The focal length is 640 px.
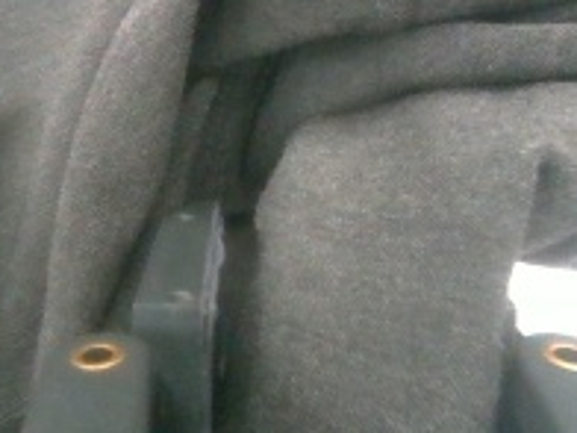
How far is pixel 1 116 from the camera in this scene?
0.473ft

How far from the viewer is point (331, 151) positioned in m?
0.09

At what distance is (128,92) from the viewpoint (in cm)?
8.7

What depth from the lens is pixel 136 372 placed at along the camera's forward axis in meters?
0.07

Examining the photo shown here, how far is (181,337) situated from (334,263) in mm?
23

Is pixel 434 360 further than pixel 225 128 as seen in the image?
No

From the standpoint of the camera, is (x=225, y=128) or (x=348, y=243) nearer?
(x=348, y=243)

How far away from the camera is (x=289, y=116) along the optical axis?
0.10 m

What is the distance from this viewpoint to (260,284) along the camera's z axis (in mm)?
88

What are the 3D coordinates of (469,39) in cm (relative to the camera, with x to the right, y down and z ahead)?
(2.4, -2.4, 8.9)

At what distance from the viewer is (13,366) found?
12.6 centimetres

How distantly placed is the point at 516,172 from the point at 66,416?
0.192 feet

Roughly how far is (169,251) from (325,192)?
0.073 feet

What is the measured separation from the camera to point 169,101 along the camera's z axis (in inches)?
3.52

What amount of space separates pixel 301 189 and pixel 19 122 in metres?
0.09

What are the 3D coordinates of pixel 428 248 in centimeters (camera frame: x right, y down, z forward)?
(1.7, 0.4, 8.0)

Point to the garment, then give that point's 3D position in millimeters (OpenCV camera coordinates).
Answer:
(381, 343), at (11, 15, 78)
